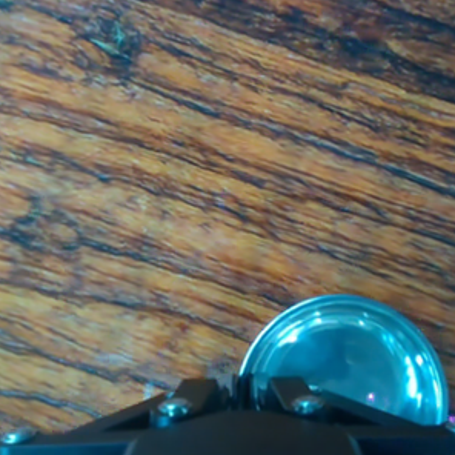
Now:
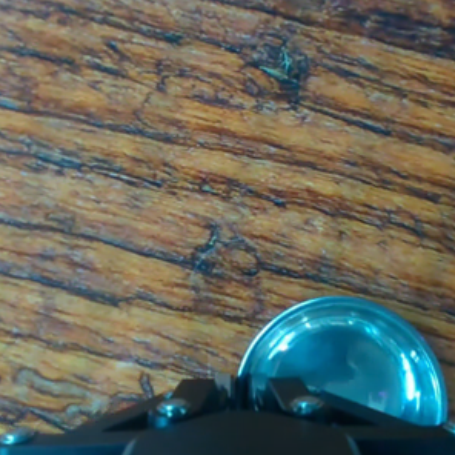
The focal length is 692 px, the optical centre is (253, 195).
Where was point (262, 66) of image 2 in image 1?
[93, 39]
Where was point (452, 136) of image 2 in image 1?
[280, 122]
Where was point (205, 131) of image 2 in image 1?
[31, 101]
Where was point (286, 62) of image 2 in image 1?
[119, 36]
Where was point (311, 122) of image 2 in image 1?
[140, 99]
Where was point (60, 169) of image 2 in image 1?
out of view
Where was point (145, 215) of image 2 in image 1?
out of view
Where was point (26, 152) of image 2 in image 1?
out of view
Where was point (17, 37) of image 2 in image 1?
out of view
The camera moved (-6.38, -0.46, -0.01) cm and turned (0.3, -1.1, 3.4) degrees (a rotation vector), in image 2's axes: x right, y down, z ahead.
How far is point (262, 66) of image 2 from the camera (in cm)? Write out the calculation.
Match in image 1: (93, 39)
Lens distortion: small
Corrected for the turn = (93, 39) rotated by (-0.3, 1.1, -3.4) degrees = (98, 53)
Shift in x = 98 - 262 = -164 px
Pixels from centre = 98 - 253 = -155 px
Depth = (focal length * move right - pixels from centre * move ahead) / shift = (692 * (-6.38) - (-155) * (-0.01)) / (-164) = (-4414.96 - 1.55) / (-164) = -4416.51 / (-164) = 26.9 cm
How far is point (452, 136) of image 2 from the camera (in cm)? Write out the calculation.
Match in image 1: (280, 122)
Lens distortion: small
Corrected for the turn = (280, 122) rotated by (-0.3, 1.1, -3.4) degrees = (289, 124)
Shift in x = 289 - 452 = -163 px
Pixels from centre = 289 - 253 = 36 px
Depth = (focal length * move right - pixels from centre * move ahead) / shift = (692 * (-6.38) - 36 * (-0.01)) / (-163) = (-4414.96 - (-0.36)) / (-163) = -4414.6 / (-163) = 27.1 cm
